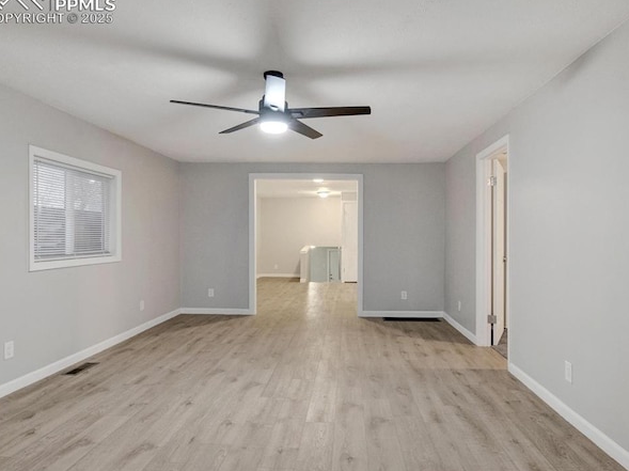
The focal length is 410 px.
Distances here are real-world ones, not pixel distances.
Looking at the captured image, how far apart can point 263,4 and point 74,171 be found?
115 inches

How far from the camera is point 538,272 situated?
10.2 ft

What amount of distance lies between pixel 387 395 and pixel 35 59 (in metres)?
3.32

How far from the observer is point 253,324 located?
221 inches

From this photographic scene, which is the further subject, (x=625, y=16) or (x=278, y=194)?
(x=278, y=194)

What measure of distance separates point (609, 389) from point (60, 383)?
3.87 metres

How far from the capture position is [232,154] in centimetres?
563

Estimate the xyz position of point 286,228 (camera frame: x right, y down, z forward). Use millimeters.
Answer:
(-807, -216, 12065)

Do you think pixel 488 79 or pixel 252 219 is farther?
pixel 252 219

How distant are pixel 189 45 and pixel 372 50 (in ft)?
3.56

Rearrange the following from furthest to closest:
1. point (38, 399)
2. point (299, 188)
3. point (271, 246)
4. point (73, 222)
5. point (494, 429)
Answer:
point (271, 246), point (299, 188), point (73, 222), point (38, 399), point (494, 429)

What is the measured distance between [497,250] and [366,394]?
239 cm

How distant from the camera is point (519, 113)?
345cm

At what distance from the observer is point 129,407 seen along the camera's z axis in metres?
2.89

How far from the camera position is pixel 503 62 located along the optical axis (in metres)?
2.65

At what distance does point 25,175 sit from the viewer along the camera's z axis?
10.9 ft

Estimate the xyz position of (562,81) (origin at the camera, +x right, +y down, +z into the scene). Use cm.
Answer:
(168, -104, 277)

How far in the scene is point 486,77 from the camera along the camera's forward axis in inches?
114

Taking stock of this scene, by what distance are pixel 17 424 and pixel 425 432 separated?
2564 mm

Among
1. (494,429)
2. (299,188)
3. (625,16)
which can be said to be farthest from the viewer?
(299,188)

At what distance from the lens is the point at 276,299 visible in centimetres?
779

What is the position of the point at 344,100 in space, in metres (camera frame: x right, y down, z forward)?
(0.25, -1.09, 3.35)
